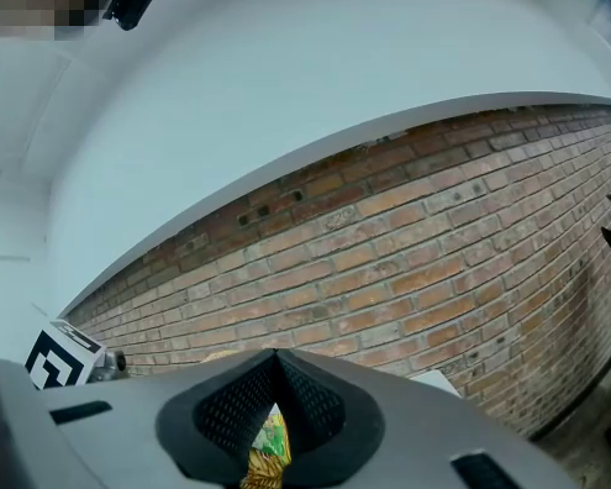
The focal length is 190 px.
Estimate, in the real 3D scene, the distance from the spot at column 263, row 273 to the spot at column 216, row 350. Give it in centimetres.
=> 33.9
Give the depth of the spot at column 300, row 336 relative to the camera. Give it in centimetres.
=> 51.8
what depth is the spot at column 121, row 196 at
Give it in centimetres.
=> 55.4
